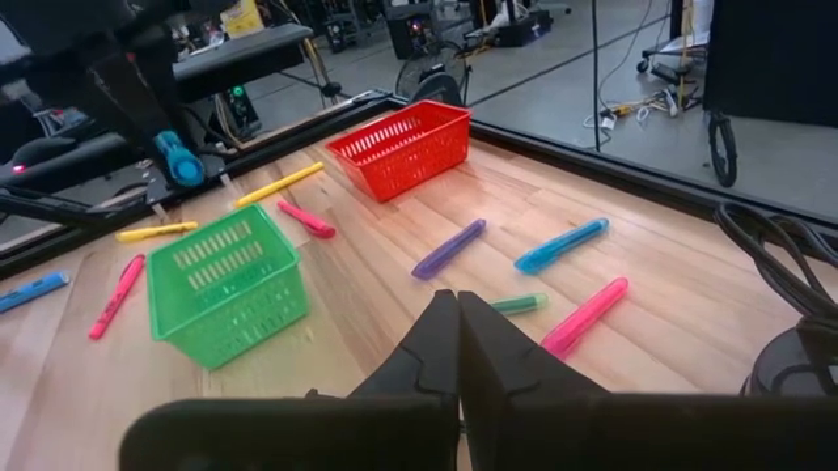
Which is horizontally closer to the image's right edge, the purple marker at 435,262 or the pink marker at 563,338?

The pink marker

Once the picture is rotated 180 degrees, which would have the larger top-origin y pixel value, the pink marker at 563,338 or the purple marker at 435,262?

The purple marker

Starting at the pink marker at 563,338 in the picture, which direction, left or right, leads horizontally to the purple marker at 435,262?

Left

